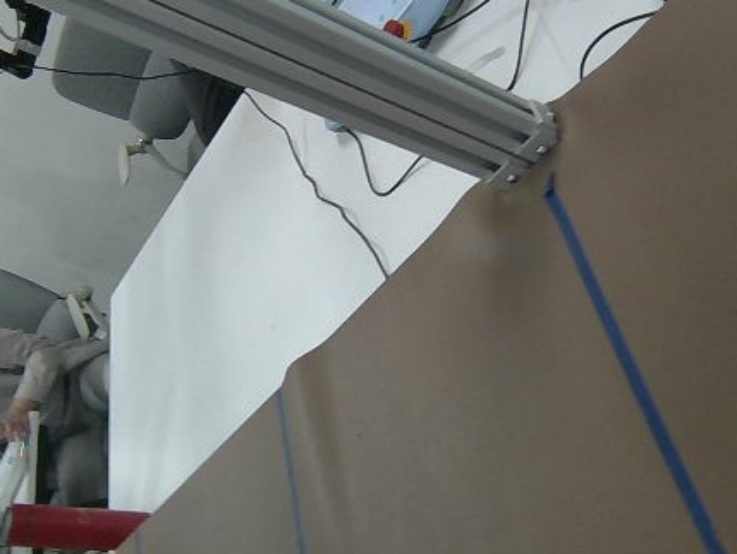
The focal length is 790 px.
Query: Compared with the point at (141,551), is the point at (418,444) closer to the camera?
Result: yes
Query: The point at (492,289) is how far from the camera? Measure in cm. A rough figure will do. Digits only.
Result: 61
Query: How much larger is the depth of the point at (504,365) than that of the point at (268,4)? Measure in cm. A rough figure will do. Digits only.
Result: 14
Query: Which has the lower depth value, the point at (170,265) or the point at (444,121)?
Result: point at (444,121)
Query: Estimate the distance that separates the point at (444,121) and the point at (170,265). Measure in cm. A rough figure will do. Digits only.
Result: 106
